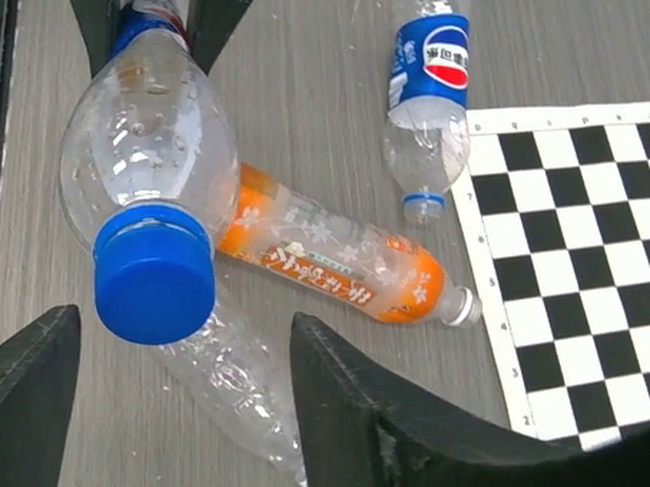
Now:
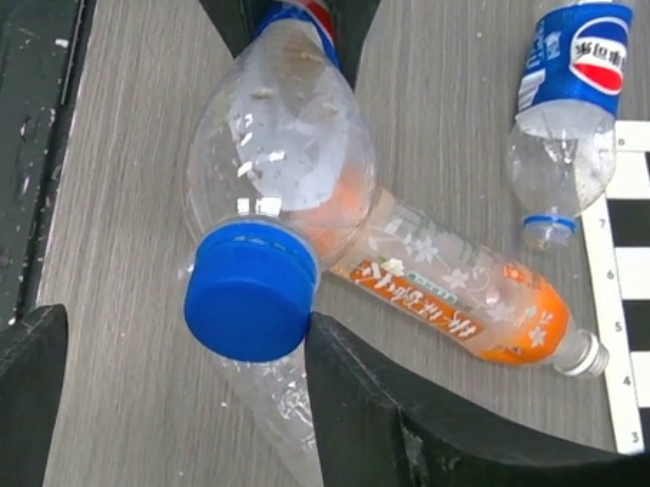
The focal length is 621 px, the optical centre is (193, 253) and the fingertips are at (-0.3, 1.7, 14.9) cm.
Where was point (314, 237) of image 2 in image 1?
[200, 217]
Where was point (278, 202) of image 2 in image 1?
[157, 193]
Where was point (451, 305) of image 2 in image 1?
[347, 276]
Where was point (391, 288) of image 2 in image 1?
[297, 268]
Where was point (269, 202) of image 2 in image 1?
[148, 193]
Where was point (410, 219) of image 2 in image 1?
[304, 208]
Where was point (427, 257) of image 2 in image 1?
[322, 238]
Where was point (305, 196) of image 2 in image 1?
[182, 184]
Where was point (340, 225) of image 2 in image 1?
[223, 205]
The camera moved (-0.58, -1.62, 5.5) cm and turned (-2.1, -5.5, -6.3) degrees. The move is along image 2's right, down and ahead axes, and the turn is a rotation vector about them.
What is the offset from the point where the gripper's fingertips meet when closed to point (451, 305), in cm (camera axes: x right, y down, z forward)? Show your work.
Match in image 1: (347, 276)
Lens distortion: small
Corrected for the turn = (347, 276) rotated by (2.1, 5.5, 6.3) degrees = (409, 274)
Shift in x = 409 − 451 = -42 px
Pixels from centre = 409 − 193 = 216 px
Depth = (focal length × move right − pixels from centre × move ahead) / shift = (621 × (-0.58) − 216 × 5.5) / (-42) = (-360.18 − 1188) / (-42) = -1548.18 / (-42) = 36.9 cm
Right of the camera = (x − centre x) × depth / focal length = (451 − 193) × 36.9 / 621 = 15.3 cm
Down from the camera = (y − centre y) × depth / focal length = (305 − 253) × 36.9 / 621 = 3.1 cm
From the fingertips = (right, down, depth) − fingertips = (15.3, 3.1, 36.9) − (-0.3, 1.7, 14.9) = (15.6, 1.4, 22.0) cm
Between the fingers? no
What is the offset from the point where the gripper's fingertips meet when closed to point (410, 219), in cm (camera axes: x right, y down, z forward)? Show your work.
Match in image 1: (304, 208)
Lens distortion: small
Corrected for the turn = (304, 208) rotated by (2.1, 5.5, 6.3) degrees = (373, 200)
Shift in x = 373 − 410 = -37 px
Pixels from centre = 373 − 193 = 180 px
Depth = (focal length × move right − pixels from centre × move ahead) / shift = (621 × (-0.58) − 180 × 5.5) / (-37) = (-360.18 − 990) / (-37) = -1350.18 / (-37) = 36.5 cm
Right of the camera = (x − centre x) × depth / focal length = (410 − 193) × 36.5 / 621 = 12.8 cm
Down from the camera = (y − centre y) × depth / focal length = (219 − 253) × 36.5 / 621 = -2.0 cm
From the fingertips = (right, down, depth) − fingertips = (12.8, -2.0, 36.5) − (-0.3, 1.7, 14.9) = (13.1, -3.7, 21.6) cm
Between the fingers? no
